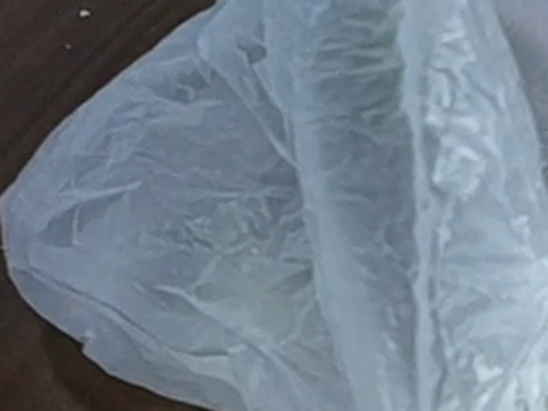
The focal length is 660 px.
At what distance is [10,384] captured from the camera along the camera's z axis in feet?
1.023

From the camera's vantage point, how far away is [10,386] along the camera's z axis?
1.021 feet

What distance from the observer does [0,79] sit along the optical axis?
409 millimetres

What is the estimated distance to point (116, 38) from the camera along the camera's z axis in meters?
0.432

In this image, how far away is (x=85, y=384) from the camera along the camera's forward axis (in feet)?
1.034

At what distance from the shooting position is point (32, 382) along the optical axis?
0.313 metres

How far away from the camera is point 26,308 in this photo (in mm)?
334

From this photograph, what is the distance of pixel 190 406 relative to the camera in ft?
1.028

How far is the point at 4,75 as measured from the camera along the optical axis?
16.14 inches
